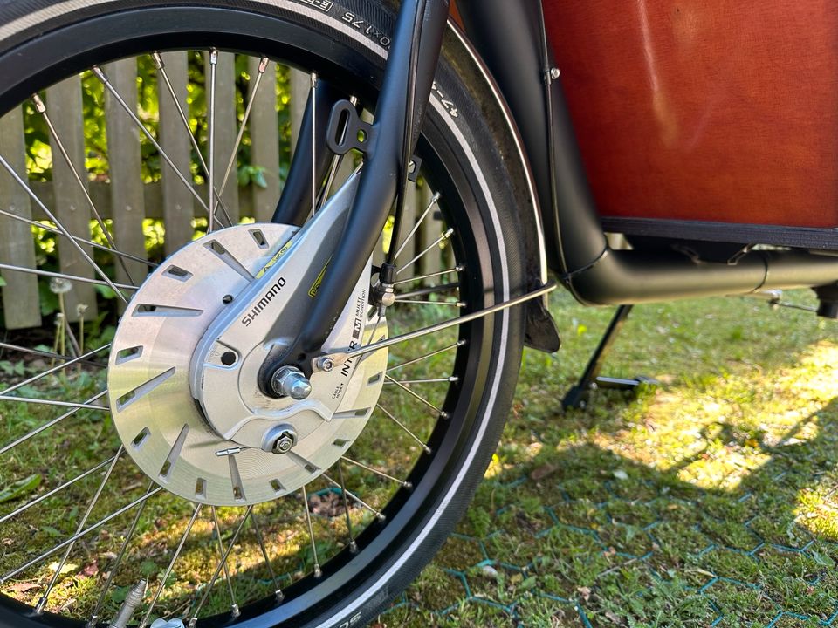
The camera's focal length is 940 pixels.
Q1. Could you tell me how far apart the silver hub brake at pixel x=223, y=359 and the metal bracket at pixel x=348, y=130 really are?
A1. ~7.0 inches.

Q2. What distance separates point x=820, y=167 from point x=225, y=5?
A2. ~18.6 inches.

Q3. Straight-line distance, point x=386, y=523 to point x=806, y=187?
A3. ~17.2 inches.

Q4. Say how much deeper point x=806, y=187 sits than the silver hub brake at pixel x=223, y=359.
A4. ~4.6 inches.

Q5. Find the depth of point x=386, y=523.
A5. ~30.1 inches.

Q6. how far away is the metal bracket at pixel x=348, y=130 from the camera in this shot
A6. ~24.8 inches.

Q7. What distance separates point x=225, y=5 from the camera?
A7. ~24.1 inches.

